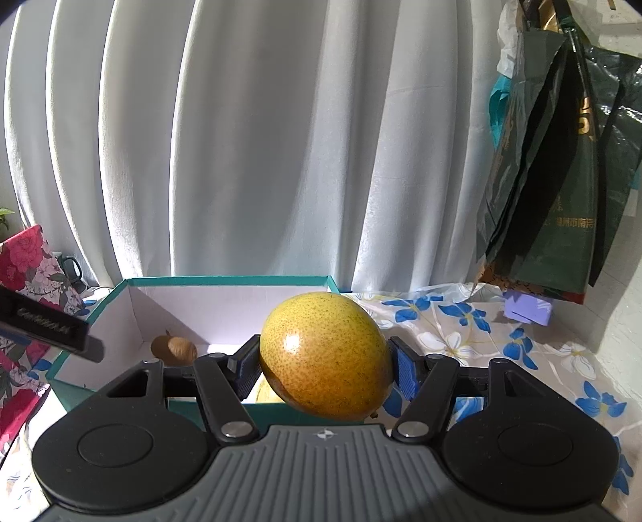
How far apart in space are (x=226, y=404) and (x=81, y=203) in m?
0.599

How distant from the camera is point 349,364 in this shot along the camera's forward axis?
104mm

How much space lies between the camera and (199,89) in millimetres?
368

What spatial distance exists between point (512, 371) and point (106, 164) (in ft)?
1.882

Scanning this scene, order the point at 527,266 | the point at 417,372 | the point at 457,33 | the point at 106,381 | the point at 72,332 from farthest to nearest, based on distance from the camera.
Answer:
1. the point at 457,33
2. the point at 527,266
3. the point at 106,381
4. the point at 72,332
5. the point at 417,372

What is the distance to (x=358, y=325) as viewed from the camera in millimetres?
113

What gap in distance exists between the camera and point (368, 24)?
36.5cm

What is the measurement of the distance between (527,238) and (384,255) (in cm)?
26.7

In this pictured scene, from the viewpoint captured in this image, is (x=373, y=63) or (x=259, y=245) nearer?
(x=373, y=63)

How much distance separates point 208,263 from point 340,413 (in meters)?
0.467

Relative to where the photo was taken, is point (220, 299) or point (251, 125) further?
point (251, 125)

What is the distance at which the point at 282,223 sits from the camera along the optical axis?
514 mm

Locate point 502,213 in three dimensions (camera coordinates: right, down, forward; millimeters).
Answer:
(210, -67, 304)

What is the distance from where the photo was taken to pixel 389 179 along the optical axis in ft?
1.572

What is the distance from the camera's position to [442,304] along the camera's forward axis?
0.536 m

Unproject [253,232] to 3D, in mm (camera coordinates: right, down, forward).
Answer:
(-123, -65, 510)

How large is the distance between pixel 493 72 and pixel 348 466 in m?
0.582

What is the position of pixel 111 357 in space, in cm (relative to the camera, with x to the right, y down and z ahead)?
(-26.3, 10.8, 29.1)

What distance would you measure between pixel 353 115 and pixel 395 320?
341 mm

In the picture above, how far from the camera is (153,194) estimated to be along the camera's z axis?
0.444 m

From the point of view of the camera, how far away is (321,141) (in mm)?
455

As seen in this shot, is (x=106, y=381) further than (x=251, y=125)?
No

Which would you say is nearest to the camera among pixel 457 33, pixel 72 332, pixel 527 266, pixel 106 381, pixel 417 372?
pixel 417 372
